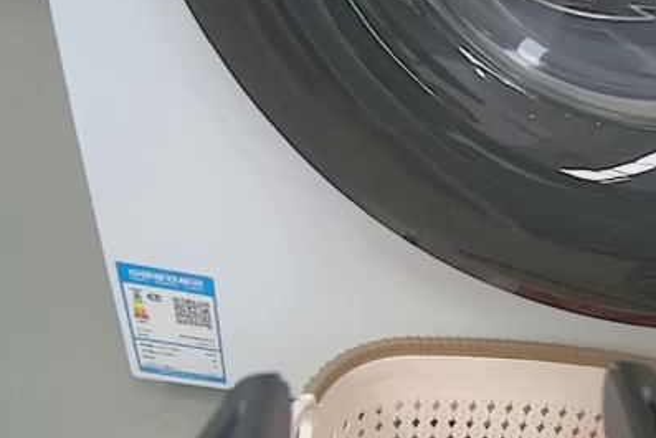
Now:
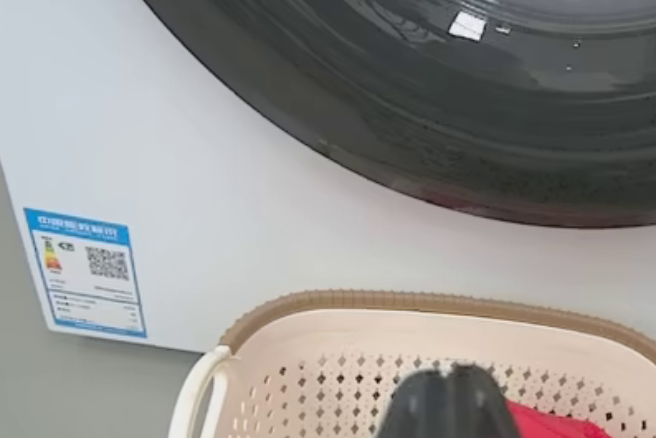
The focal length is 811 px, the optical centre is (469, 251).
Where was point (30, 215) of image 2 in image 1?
[121, 268]
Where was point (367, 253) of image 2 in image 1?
[439, 298]
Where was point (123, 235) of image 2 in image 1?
[208, 286]
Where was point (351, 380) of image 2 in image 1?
[426, 425]
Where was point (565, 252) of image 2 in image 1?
hidden
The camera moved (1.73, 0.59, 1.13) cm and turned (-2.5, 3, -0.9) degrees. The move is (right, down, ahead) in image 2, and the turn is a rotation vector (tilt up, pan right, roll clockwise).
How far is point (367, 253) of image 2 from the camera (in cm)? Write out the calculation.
Match in image 1: (439, 298)
Lens distortion: small
With the camera's turn undone = (439, 298) rotated by (2.5, -3, 0.9) degrees = (396, 262)
Shift in x = 396 − 367 = 29 px
Pixels from centre = 396 − 469 = -73 px
Depth = (focal length × move right − pixels from centre × move ahead) ÷ shift = (811 × 1.73 − (-73) × 1.13) ÷ 29 = (1403.03 − (-82.49)) ÷ 29 = 1485.52 ÷ 29 = 51.2 cm
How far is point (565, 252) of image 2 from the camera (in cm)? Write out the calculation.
Match in image 1: hidden, so can't triangulate
Estimated depth ≈ 49.4 cm
